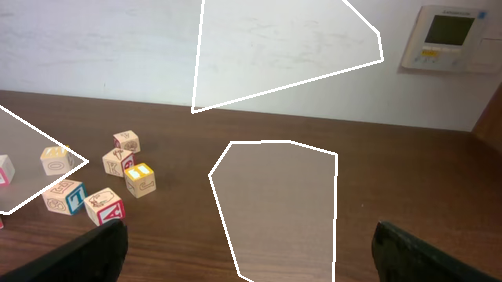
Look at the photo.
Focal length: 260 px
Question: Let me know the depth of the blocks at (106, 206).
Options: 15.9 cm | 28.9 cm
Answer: 28.9 cm

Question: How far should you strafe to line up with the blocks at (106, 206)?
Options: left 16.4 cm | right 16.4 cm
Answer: left 16.4 cm

